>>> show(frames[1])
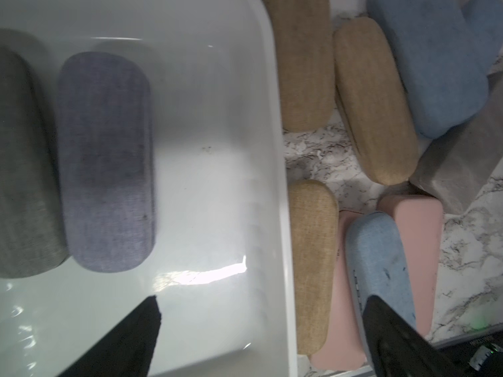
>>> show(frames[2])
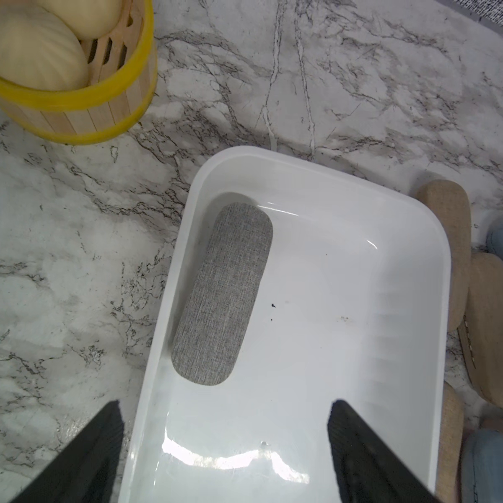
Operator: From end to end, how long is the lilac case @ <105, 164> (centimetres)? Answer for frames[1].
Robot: 15.4 cm
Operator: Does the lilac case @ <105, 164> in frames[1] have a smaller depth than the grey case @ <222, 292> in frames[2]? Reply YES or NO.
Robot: YES
